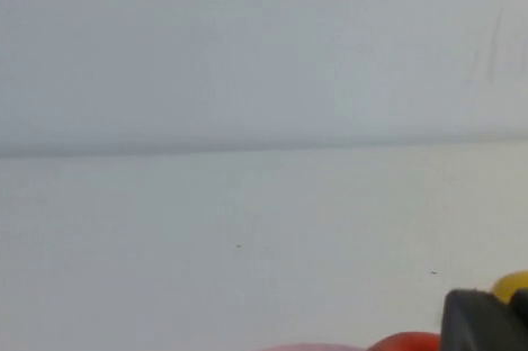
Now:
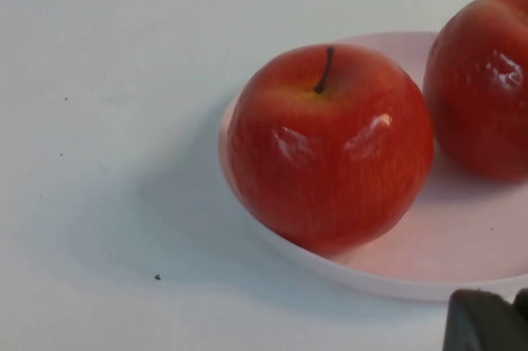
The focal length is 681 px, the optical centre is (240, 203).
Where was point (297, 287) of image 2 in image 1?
out of view
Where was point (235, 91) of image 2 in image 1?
out of view
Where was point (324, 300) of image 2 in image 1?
out of view
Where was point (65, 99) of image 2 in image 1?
out of view
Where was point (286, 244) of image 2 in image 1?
out of view
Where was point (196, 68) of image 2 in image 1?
out of view
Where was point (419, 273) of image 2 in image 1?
out of view
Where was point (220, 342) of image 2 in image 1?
out of view
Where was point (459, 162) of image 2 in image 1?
out of view
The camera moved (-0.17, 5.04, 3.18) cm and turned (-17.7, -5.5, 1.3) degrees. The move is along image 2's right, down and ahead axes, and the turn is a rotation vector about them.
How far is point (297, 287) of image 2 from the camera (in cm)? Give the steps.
Match in image 1: out of view, so can't triangulate
Estimated depth ≈ 27.9 cm
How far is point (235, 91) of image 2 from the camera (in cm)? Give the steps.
Match in image 1: out of view, so can't triangulate
Estimated depth ≈ 38.6 cm
